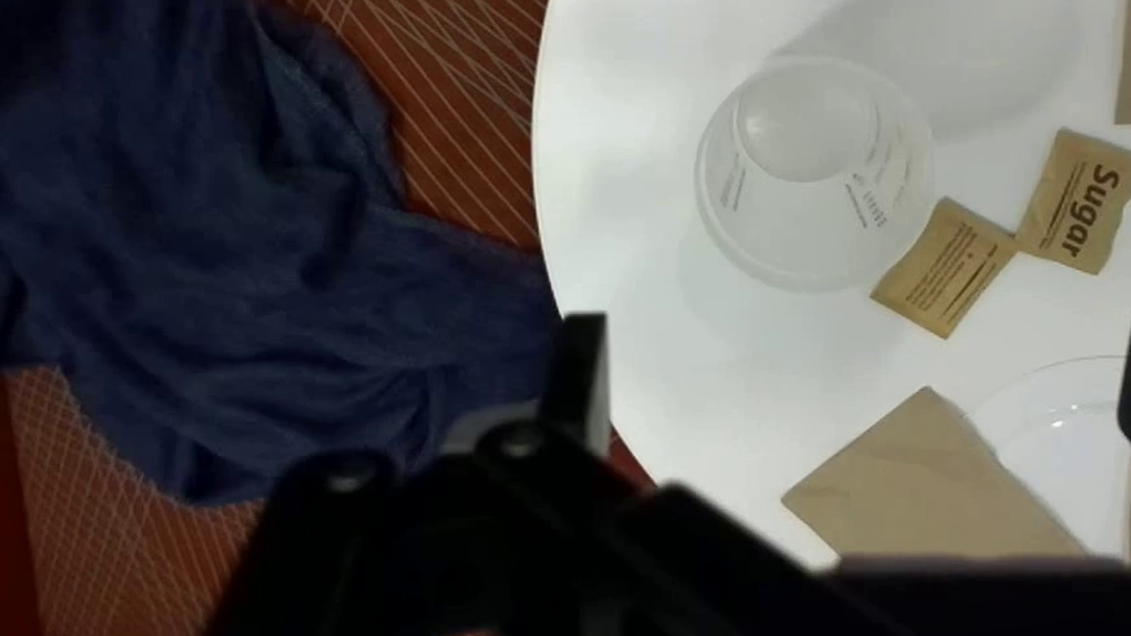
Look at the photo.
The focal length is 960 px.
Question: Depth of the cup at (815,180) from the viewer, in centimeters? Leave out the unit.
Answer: 47.6

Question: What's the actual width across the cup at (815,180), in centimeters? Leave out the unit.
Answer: 11.8

